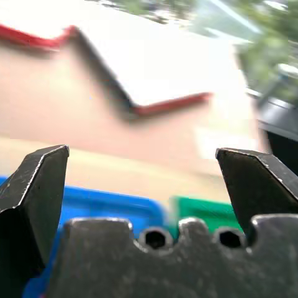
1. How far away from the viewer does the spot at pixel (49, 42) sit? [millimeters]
About 334mm
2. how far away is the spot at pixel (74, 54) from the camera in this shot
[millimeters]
About 355mm
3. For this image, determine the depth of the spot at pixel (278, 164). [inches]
About 3.0in
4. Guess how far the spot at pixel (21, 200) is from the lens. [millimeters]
About 56mm
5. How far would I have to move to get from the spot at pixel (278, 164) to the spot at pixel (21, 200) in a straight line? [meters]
About 0.072m
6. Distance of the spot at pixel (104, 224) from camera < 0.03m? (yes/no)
No
